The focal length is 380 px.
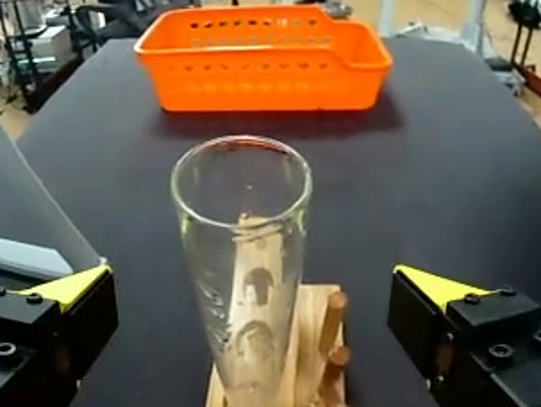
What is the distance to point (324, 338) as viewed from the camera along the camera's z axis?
0.213 metres

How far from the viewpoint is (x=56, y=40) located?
202.0 centimetres

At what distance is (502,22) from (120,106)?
12.841 feet

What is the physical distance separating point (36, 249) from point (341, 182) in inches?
11.22

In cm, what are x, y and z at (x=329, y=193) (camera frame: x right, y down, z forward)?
(5.4, -0.8, 34.9)

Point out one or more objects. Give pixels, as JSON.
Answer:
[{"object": "test tube", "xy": [243, 224]}]

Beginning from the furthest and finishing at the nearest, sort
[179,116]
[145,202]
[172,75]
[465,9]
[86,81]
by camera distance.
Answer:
[465,9] → [86,81] → [179,116] → [172,75] → [145,202]

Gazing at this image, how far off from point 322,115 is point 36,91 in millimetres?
2175

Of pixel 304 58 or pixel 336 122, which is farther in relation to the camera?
pixel 336 122

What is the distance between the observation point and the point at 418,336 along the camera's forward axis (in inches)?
3.54

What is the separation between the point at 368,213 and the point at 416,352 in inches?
9.76

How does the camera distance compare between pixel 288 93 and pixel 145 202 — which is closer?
pixel 145 202

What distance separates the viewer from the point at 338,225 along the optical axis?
0.323 meters

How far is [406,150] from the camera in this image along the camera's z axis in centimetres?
39.0

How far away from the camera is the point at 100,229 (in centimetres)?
31.9

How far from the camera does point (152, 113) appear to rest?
446 mm

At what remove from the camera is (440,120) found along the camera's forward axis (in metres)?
0.428

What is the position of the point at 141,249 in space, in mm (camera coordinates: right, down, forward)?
(-107, 41, 306)
